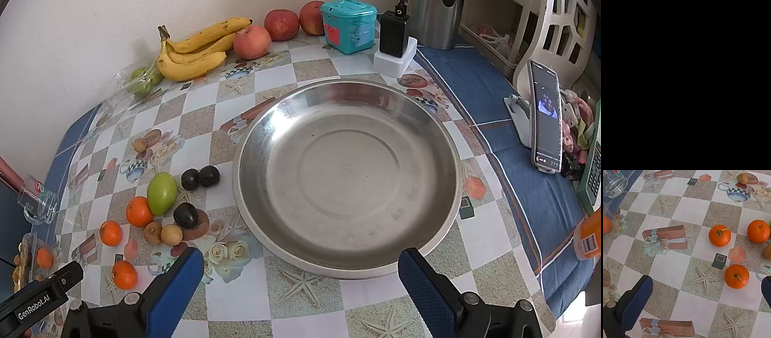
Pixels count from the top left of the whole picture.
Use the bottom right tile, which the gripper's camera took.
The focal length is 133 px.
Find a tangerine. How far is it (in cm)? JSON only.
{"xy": [736, 276], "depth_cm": 17.8}
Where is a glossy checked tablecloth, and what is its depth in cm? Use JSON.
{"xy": [682, 206], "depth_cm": 27.5}
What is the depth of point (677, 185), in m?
0.304
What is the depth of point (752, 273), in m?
0.203
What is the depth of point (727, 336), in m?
0.163
